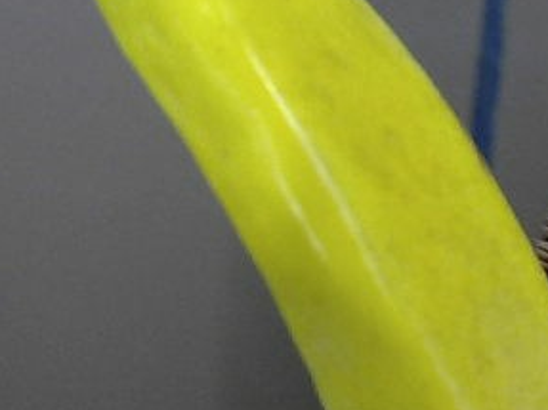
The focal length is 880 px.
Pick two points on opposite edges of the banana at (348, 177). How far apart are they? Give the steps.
Real size ≈ 3.8 cm
Edges: (239, 233), (459, 122)
Apparent size = sqrt((459 - 239)^2 + (233 - 122)^2) = 246 px
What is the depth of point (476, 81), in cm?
35.0
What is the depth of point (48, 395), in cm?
39.5
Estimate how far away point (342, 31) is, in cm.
13.7
